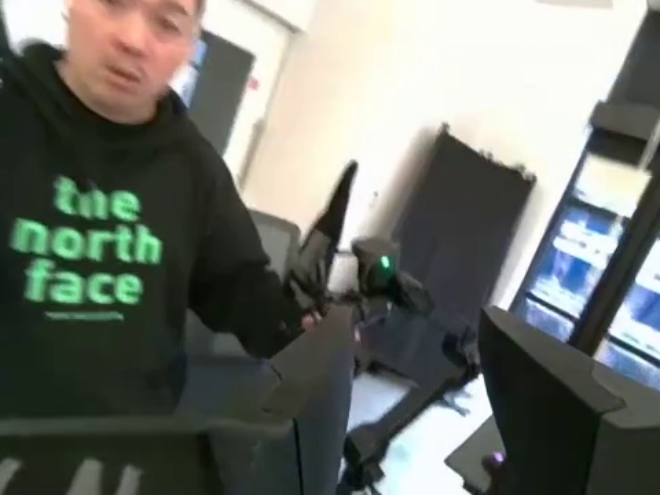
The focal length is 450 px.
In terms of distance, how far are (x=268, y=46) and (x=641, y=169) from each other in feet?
11.580

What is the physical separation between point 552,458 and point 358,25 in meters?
4.152

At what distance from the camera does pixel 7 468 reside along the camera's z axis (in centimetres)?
3.9

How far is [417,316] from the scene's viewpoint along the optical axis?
30.68 inches

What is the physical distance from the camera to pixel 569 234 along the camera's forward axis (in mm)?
4005

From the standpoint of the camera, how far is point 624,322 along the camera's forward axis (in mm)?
3475

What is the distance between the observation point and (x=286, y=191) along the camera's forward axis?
4032 mm

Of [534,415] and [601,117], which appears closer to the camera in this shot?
[534,415]

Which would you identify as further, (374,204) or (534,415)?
(374,204)

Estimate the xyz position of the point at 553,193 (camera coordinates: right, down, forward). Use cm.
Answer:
(213.3, -52.0, 406.7)

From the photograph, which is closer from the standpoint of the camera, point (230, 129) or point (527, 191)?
point (527, 191)

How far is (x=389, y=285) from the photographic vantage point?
72.1 centimetres

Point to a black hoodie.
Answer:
(83, 248)

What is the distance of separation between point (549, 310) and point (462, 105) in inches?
81.60

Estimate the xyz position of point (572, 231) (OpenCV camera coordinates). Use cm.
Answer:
(228.5, -15.0, 398.8)

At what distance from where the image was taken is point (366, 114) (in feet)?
11.775

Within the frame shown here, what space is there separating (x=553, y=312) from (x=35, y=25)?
4393 millimetres

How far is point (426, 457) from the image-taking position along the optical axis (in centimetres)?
266.9
